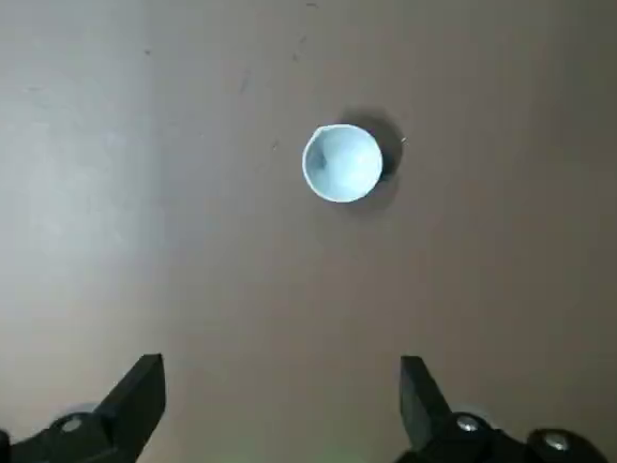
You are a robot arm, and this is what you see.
Quick one: is the crucible under 100 millimeters wide? yes
The crucible — depth? Report lengths in millimeters. 360
